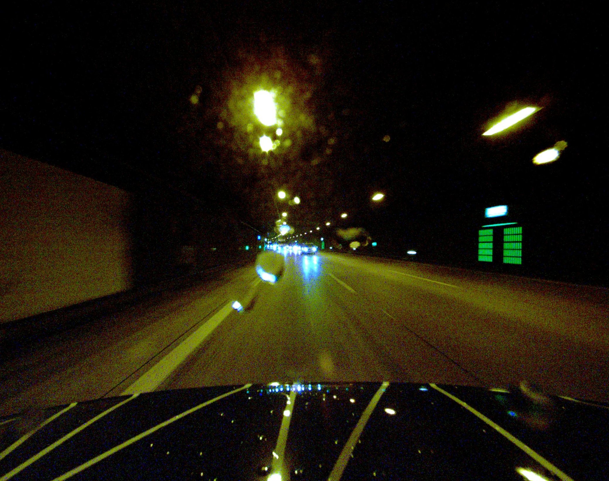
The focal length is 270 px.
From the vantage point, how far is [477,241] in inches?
617

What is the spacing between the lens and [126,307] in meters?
7.21

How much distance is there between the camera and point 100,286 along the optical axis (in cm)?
723

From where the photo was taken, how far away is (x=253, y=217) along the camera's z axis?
33277 millimetres

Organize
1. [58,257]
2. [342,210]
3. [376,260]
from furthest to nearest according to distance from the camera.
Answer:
[342,210] > [376,260] > [58,257]

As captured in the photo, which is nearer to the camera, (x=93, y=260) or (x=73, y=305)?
(x=73, y=305)

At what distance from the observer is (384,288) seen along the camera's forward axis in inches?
380

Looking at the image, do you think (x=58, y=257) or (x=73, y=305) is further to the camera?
(x=73, y=305)

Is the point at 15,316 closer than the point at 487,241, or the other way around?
the point at 15,316

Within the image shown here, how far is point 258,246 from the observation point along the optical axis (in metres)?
46.6

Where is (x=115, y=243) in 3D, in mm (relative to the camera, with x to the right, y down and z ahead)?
(-5736, 83, 7868)

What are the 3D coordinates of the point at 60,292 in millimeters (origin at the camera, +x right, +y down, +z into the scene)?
(-5668, 1214, 5948)

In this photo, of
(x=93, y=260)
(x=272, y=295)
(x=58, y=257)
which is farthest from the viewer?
(x=272, y=295)

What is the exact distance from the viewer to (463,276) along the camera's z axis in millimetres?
11886

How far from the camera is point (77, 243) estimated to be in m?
6.48

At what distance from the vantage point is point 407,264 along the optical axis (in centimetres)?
1854

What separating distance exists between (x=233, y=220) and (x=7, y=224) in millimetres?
19590

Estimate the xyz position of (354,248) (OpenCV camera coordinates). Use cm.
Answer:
(826, 139, 4450)

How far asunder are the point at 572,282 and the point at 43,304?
15311 millimetres

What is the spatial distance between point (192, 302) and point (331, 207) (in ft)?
59.8

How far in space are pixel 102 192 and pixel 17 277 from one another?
3.14 metres

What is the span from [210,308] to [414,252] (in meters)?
20.5

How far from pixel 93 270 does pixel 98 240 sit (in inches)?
33.3
